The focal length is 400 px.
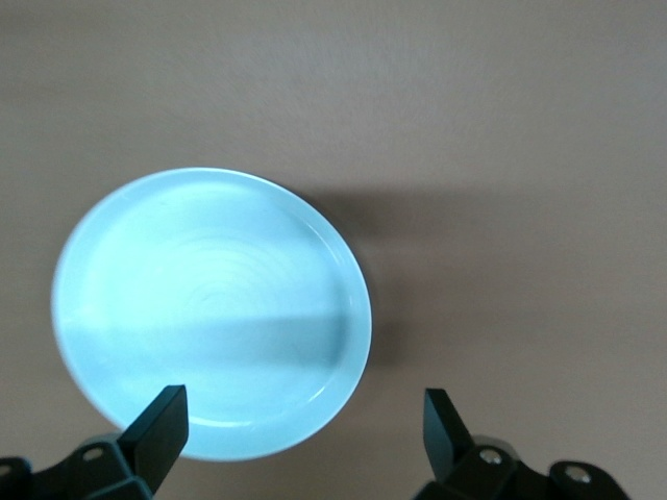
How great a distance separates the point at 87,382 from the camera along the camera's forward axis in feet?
0.82

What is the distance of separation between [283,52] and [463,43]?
96mm

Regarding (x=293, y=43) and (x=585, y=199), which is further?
(x=585, y=199)

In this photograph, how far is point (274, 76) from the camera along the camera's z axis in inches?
8.57

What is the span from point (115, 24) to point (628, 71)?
0.909 feet

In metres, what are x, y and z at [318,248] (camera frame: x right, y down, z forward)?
(-0.011, -0.002, 0.239)

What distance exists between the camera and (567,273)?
0.24m

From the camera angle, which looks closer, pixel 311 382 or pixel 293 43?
pixel 293 43

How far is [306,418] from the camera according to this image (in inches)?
10.19

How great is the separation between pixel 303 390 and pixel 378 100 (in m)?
0.18

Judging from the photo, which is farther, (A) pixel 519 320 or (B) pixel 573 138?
(A) pixel 519 320

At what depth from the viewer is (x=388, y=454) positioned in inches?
10.86

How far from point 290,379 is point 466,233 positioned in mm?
143

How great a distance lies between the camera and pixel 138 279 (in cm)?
24.4

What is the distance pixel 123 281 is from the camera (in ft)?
0.80

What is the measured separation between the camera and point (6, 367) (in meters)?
0.26

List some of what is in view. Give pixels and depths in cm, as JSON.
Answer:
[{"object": "plate", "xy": [214, 314], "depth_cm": 24.9}]

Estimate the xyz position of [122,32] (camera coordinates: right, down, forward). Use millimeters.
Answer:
(-114, -116, 212)
